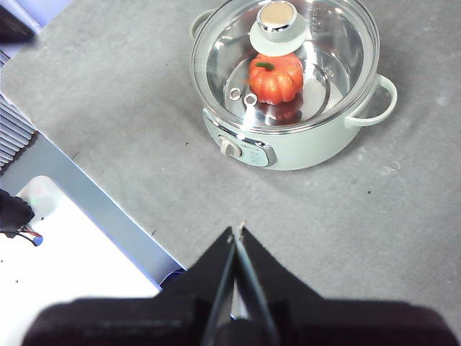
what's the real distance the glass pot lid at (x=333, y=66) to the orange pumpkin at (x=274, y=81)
Approx. 11.4 cm
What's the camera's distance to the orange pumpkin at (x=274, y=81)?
Approx. 44.6 cm
